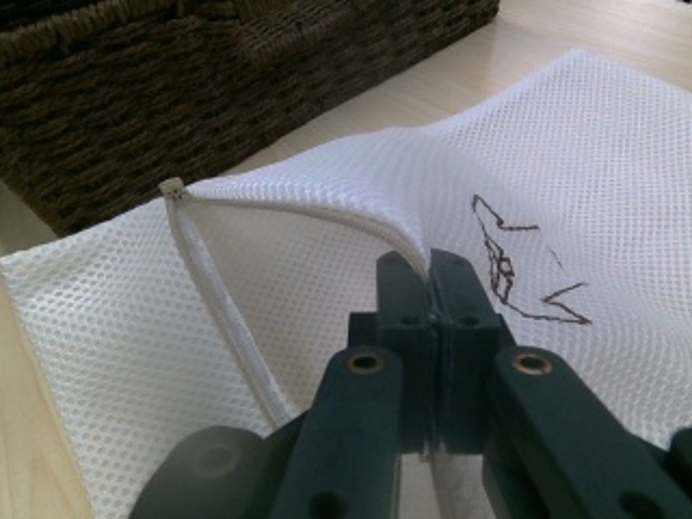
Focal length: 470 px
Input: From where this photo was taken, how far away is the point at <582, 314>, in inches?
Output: 7.6
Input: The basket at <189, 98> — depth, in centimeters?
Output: 27.9
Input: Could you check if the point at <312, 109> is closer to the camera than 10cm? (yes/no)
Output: no
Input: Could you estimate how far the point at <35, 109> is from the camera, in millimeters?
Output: 237
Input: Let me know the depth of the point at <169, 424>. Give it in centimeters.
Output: 13.5
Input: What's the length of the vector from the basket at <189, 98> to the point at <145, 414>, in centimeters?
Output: 20.2
